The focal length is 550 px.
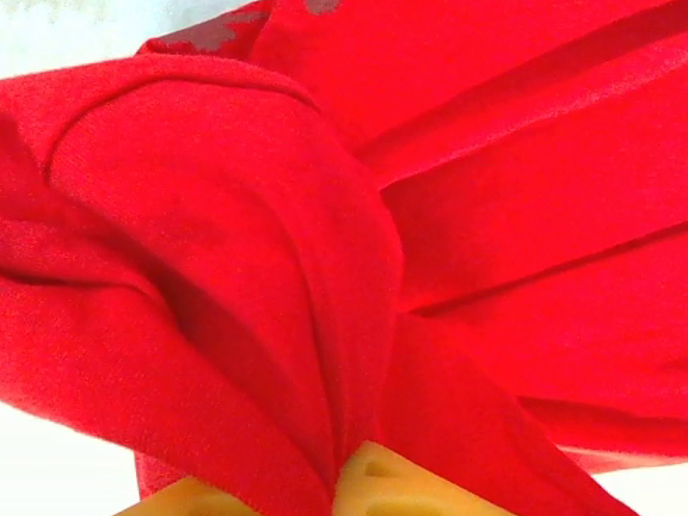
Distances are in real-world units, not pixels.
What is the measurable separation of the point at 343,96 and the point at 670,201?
131mm

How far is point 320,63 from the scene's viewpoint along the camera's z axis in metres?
0.224

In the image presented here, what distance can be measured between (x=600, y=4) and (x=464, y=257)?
10.3cm

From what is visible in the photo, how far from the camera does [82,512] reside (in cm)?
37.1

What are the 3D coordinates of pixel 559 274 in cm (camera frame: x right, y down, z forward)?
(8.6, 0.7, 22.7)

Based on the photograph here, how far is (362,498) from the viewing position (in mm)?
71

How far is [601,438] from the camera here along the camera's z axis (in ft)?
0.765

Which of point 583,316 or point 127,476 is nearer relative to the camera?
point 583,316

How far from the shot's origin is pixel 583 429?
0.235 metres

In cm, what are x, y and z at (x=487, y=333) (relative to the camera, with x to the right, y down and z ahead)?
(6.0, 3.1, 23.4)

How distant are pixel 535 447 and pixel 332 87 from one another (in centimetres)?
16.8

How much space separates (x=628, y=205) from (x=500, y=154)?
5.2cm

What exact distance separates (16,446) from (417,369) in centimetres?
31.3

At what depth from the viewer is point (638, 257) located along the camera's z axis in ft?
0.724

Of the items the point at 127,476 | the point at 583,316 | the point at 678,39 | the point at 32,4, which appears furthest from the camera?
the point at 127,476

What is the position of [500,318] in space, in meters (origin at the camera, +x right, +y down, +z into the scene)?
(0.065, 0.025, 0.233)

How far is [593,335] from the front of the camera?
0.746 feet

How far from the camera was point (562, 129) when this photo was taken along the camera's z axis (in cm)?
21.6

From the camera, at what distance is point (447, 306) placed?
0.236m

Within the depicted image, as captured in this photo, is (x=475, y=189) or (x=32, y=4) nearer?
(x=475, y=189)

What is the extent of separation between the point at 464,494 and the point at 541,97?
17.5 centimetres

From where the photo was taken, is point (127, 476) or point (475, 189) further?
point (127, 476)

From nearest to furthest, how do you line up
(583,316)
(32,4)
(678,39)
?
(678,39) → (583,316) → (32,4)
